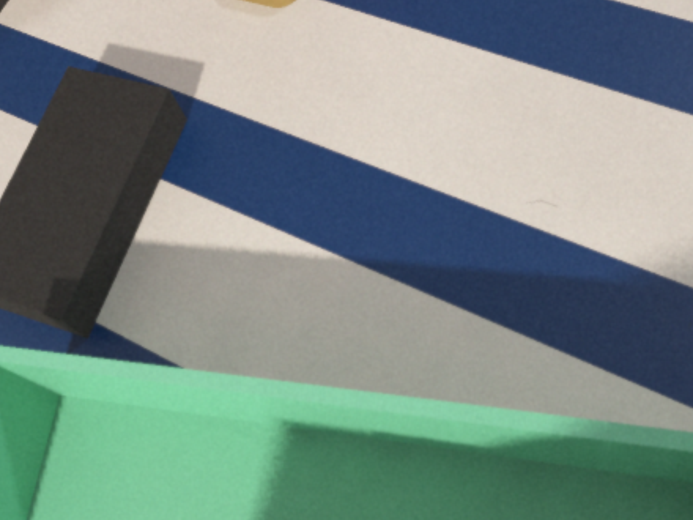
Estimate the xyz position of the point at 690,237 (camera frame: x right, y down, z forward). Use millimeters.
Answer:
(67, -4, 165)

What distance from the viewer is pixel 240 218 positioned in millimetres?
179

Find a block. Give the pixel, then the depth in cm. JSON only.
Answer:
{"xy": [76, 200], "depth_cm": 17.1}

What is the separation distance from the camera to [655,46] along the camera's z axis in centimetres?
18.1

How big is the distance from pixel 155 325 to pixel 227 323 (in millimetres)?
16

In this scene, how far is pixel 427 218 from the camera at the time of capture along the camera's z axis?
174 mm

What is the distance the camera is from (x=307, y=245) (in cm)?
17.5

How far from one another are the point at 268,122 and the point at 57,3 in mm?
72

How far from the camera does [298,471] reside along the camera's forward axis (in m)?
0.154

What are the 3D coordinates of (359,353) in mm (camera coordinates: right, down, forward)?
(3, 19, 164)

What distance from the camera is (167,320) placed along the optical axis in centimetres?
17.3

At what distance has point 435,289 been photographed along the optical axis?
0.167 metres

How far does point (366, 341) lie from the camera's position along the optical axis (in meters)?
0.165
